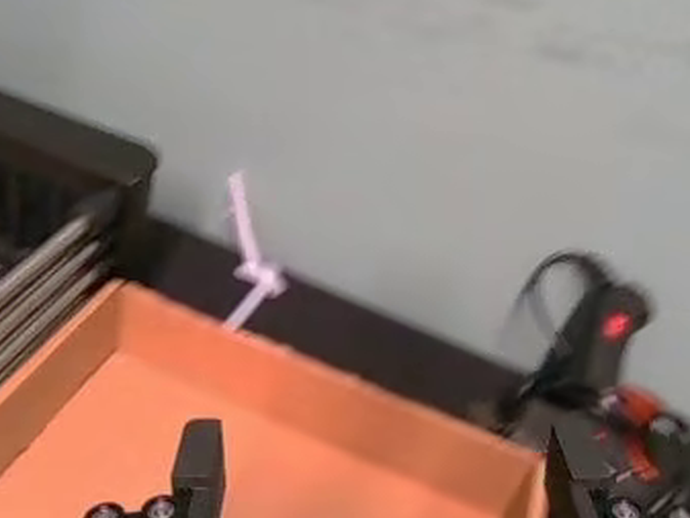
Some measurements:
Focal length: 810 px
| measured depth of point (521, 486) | 33.6 cm |
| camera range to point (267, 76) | 40.8 cm |
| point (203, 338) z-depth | 35.6 cm |
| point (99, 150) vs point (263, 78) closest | point (99, 150) |
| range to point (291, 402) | 35.7 cm |
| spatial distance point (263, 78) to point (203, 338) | 13.9 cm |
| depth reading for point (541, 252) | 40.1 cm |
